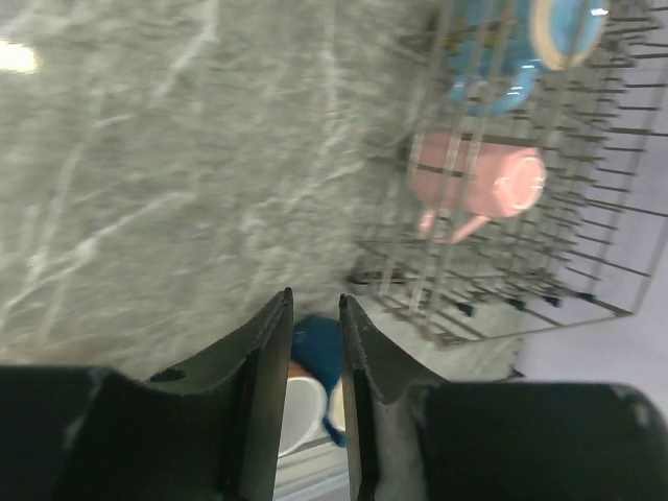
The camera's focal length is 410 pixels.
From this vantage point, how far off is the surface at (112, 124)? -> 11.9 in
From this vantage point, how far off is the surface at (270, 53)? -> 13.8 in
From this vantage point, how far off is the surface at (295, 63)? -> 14.4 in
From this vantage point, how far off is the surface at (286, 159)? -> 15.3 in
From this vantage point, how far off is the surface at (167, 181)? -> 13.2 in
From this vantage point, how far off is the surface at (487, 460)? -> 1.2 in
